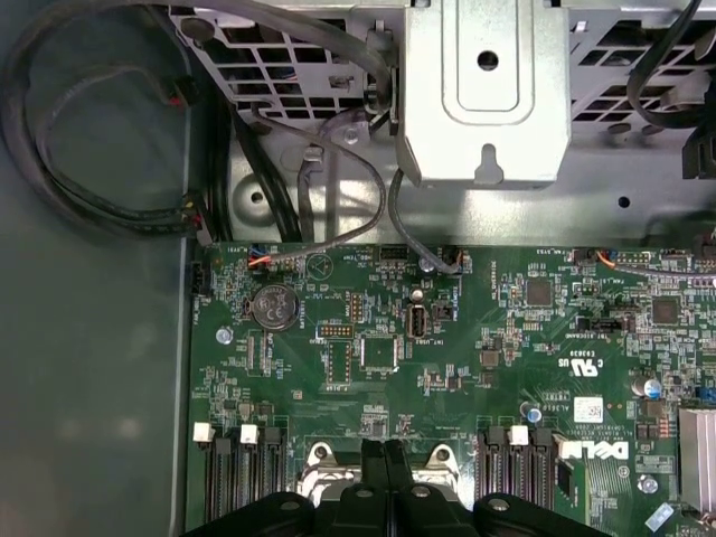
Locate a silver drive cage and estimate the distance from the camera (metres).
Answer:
(481, 94), 0.127 metres

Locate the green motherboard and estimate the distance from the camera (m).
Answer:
(492, 337), 0.204 m

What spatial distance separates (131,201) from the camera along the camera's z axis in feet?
0.525

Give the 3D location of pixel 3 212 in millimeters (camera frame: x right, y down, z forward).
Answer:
(-85, -15, 104)

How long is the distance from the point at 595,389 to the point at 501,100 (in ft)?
0.474

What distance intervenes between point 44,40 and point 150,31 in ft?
0.267

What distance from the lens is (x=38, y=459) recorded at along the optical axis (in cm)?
11.6

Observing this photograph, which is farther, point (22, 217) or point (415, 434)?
point (415, 434)

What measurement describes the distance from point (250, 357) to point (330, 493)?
0.107 m

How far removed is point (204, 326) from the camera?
0.208 meters

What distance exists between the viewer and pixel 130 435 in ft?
0.532

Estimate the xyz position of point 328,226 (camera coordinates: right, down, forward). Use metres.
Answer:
(-0.015, -0.024, 0.224)

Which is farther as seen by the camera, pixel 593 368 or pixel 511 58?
pixel 593 368

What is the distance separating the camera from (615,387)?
0.201m

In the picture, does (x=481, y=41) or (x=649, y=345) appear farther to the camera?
(x=649, y=345)

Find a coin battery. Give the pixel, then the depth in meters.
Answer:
(274, 305), 0.202 meters

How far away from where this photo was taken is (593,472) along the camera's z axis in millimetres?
200

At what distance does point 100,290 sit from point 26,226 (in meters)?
0.036

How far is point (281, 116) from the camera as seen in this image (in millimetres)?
216

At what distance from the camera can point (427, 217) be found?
8.74 inches
